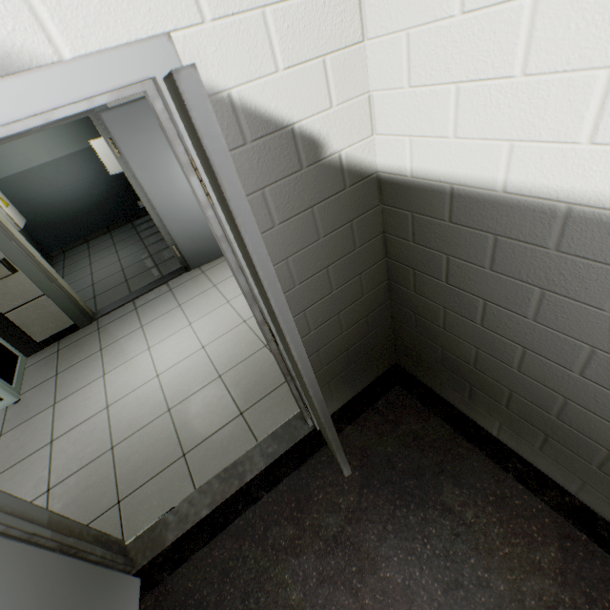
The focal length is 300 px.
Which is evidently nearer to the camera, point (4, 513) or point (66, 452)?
point (4, 513)

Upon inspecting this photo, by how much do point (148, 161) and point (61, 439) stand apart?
3019mm

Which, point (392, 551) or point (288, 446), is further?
point (288, 446)

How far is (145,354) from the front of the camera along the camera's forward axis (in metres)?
3.32

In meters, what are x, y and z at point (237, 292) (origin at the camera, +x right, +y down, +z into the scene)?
(-0.83, -0.16, 3.78)

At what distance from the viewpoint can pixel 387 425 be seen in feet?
6.83

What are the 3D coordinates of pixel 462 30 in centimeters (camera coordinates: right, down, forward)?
(47, -82, 91)

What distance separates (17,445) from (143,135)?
3350 millimetres

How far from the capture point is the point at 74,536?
63.1 inches

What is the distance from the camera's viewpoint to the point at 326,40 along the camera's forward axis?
3.62ft

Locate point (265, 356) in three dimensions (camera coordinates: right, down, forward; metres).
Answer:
(-0.37, 0.48, 2.85)

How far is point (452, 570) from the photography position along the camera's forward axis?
1479 mm

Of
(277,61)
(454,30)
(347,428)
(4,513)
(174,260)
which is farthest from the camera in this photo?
(174,260)

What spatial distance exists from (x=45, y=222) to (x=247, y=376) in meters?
6.44

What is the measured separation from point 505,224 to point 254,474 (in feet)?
6.67

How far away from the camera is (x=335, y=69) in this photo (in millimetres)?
1165

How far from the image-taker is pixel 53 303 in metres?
3.79

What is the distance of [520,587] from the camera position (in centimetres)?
138

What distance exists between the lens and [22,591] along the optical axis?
1.18 metres

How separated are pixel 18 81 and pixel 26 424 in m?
3.46

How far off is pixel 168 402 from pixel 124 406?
0.46 m

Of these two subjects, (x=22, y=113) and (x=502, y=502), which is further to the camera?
(x=502, y=502)

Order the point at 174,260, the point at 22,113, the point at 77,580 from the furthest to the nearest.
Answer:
the point at 174,260
the point at 77,580
the point at 22,113
